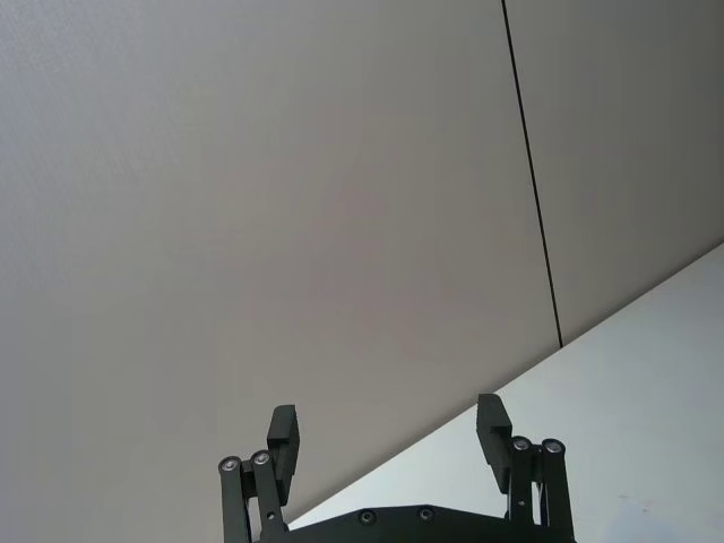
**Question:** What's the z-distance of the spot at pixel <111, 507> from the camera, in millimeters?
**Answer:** 314

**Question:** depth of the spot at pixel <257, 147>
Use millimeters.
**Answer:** 333

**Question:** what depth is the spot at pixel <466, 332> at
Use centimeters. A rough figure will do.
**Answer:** 45

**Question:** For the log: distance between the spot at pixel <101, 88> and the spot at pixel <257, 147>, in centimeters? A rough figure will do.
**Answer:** 10

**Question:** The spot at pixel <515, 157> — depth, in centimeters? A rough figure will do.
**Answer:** 45

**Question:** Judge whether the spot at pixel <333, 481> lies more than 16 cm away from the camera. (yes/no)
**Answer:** yes

